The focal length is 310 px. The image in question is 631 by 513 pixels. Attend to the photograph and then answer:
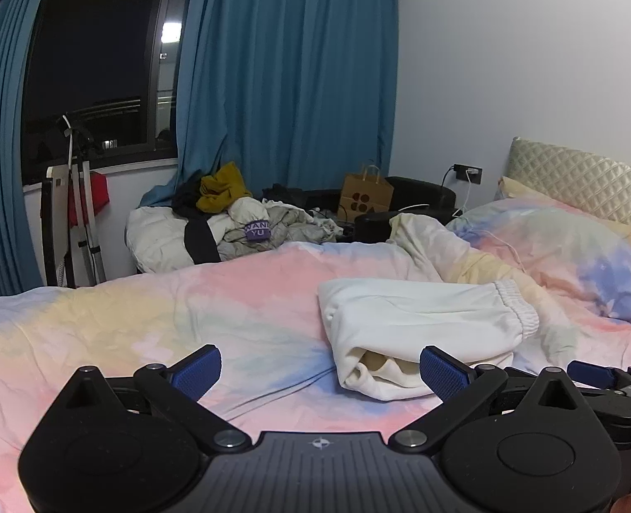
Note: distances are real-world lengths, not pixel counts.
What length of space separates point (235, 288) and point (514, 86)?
170.2 centimetres

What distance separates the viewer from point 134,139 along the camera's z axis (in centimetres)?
158.7

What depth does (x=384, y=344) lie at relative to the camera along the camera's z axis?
420mm

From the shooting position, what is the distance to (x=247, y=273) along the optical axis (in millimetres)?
710

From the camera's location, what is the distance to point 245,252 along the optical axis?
1305 mm

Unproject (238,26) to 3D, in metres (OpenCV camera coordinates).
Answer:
(-0.461, -1.375, 1.428)

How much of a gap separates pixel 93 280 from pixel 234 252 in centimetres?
82.2

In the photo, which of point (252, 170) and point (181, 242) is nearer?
point (181, 242)

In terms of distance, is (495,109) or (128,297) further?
(495,109)

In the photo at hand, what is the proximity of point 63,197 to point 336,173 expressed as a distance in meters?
1.647

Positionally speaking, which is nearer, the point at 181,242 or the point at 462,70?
the point at 181,242

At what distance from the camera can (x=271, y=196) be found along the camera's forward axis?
157.6 cm

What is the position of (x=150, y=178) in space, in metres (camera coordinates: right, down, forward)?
(-0.944, -0.458, 1.563)

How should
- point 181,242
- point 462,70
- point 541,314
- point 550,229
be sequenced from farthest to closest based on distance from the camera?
1. point 462,70
2. point 181,242
3. point 550,229
4. point 541,314

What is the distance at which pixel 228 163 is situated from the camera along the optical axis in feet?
5.582

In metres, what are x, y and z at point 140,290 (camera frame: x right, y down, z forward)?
(-0.386, 0.069, 0.604)

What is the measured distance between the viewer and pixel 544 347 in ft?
1.597

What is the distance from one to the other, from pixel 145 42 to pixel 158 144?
0.736m

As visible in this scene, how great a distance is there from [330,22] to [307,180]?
1.135 m

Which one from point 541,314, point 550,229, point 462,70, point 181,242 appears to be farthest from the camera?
point 462,70

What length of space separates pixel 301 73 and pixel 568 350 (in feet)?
6.251

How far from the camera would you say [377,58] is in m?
1.865

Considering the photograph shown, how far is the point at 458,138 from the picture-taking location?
1.617 m
